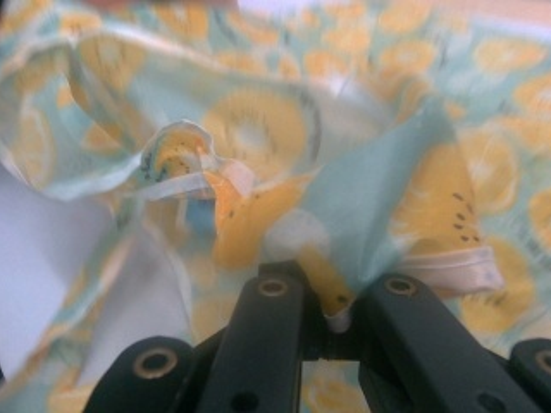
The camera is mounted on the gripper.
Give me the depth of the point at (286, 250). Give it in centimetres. 8.7 centimetres
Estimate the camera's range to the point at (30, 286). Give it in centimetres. 27.6 centimetres
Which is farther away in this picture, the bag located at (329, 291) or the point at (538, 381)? The bag located at (329, 291)
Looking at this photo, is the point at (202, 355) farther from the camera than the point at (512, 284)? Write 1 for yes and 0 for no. 0
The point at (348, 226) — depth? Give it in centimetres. 8.3 centimetres
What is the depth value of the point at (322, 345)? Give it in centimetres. 7.8 centimetres
